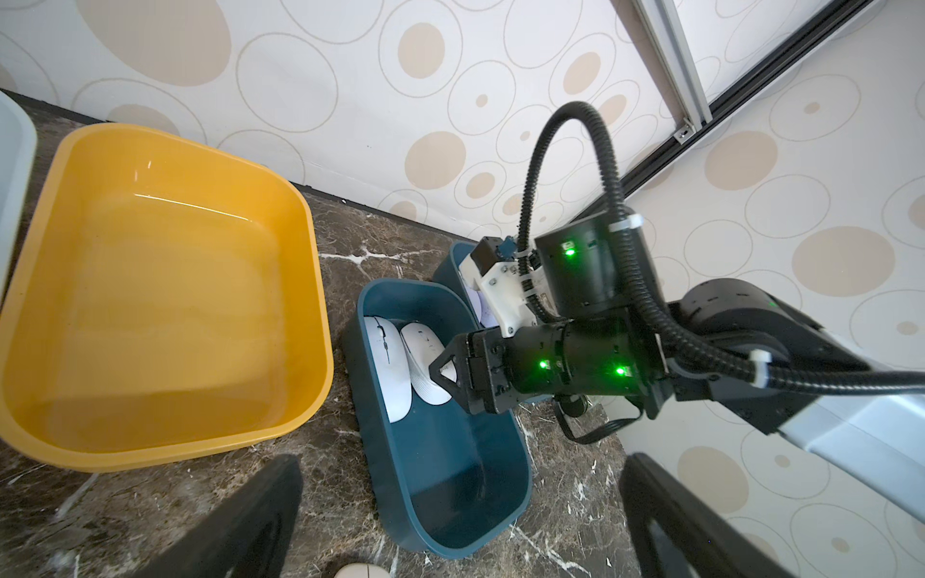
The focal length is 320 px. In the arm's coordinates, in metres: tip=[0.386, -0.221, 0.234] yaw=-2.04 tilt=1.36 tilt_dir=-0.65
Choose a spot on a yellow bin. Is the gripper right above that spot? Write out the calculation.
Yellow bin: pixel (165, 338)
Spot straight below the gripper: (239, 576)
Error right in the image ≈ -0.112 m
Error up in the image ≈ 0.122 m
Image right, in the arm's axes = (cos(yaw), sin(yaw)) = (cos(-2.04), sin(-2.04)) = (-0.452, -0.892)
Image up, in the arm's axes = (-sin(yaw), cos(yaw)) = (0.892, -0.452)
Move = error right × image right + error up × image up = -0.112 × (-0.452, -0.892) + 0.122 × (0.892, -0.452) = (0.159, 0.045) m
Goal = tip + move = (0.386, -0.221) + (0.159, 0.045) = (0.545, -0.176) m
Distance to move = √(0.159² + 0.045²) = 0.165 m
Lined up (within 0.02 m)? 0.165 ≥ 0.02, so no
